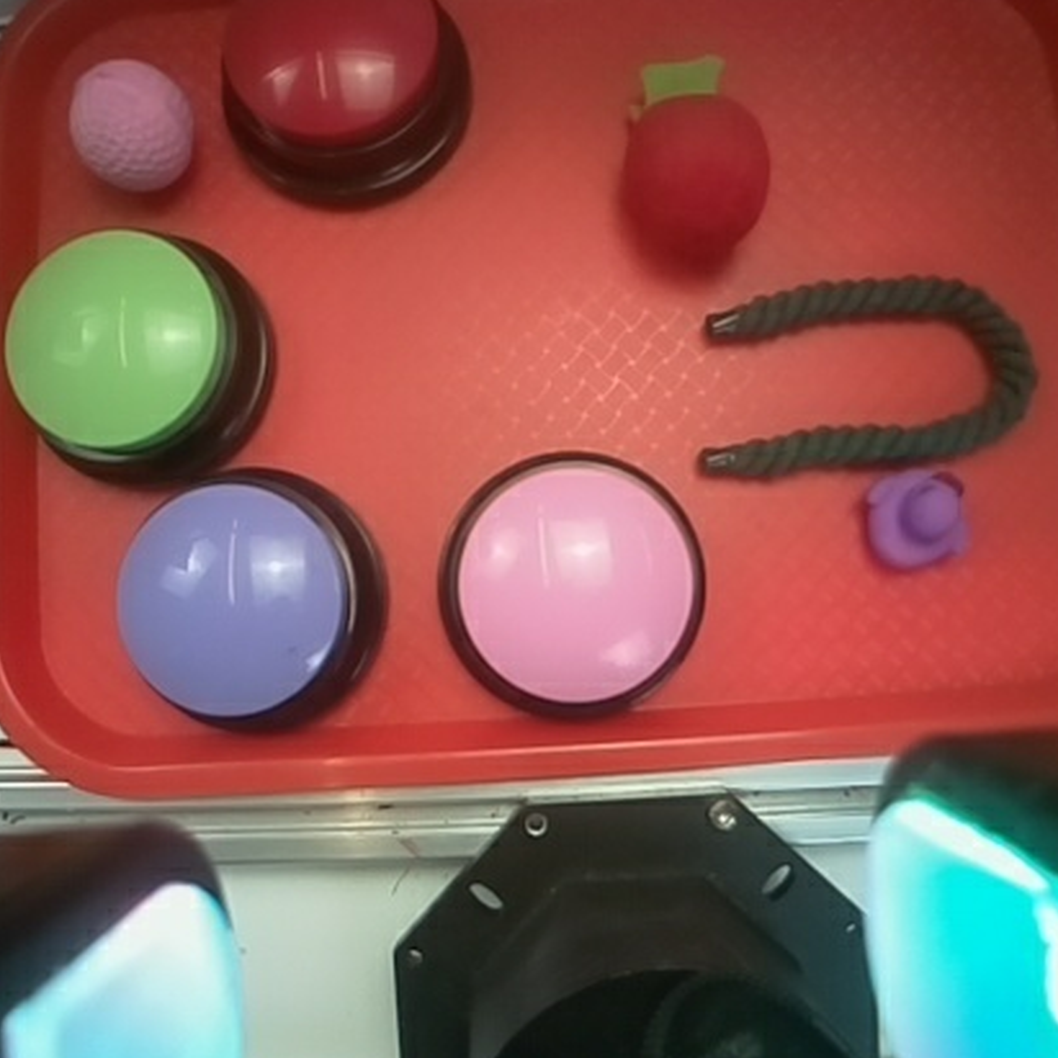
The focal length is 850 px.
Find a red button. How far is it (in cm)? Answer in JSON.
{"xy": [335, 45], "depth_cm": 26.3}
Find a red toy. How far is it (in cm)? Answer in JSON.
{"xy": [693, 176], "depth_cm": 26.2}
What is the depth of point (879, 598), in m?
0.287
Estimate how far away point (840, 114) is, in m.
0.296
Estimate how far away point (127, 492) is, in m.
0.289
